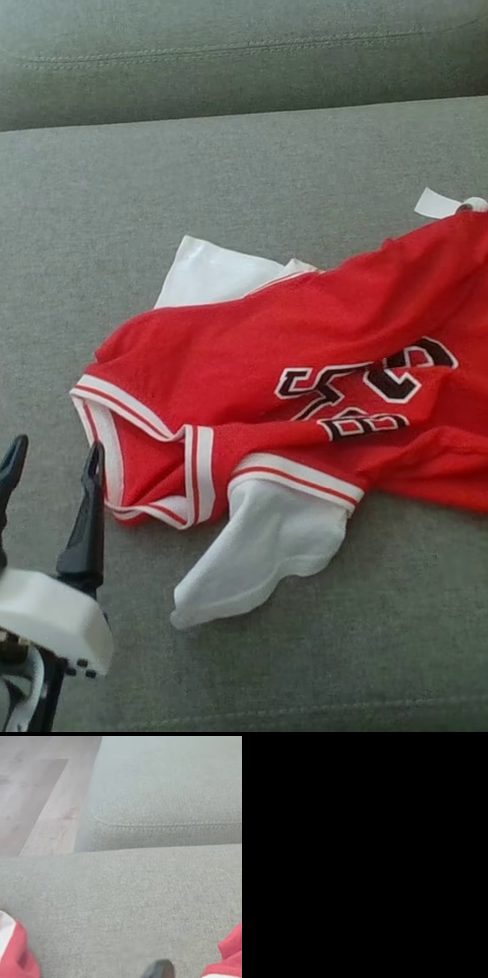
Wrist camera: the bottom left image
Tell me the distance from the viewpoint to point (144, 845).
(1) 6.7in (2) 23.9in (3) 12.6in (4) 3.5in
(2) 23.9in
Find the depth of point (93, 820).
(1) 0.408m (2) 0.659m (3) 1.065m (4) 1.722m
(2) 0.659m
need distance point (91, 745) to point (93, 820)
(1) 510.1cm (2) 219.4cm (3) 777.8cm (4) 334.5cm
(2) 219.4cm
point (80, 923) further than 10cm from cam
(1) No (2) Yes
(2) Yes
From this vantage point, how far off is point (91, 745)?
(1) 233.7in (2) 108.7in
(2) 108.7in
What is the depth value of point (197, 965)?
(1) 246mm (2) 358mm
(1) 246mm
